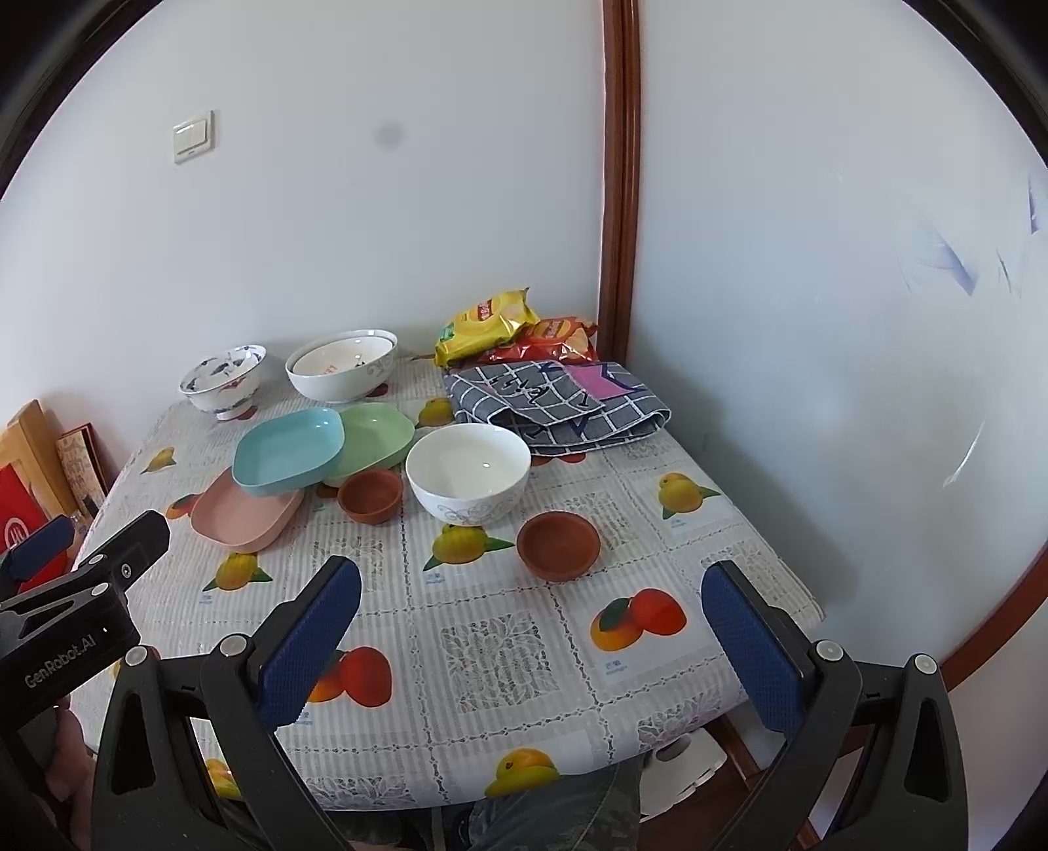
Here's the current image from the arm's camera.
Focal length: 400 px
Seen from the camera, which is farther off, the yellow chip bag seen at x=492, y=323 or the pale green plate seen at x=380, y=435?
The yellow chip bag is more distant.

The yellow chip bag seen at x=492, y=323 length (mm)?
close to 168 mm

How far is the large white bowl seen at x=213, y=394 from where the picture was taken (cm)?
It's about 48.4 cm away.

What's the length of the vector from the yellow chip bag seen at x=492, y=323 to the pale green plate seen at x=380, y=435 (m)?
Approximately 0.256 m.

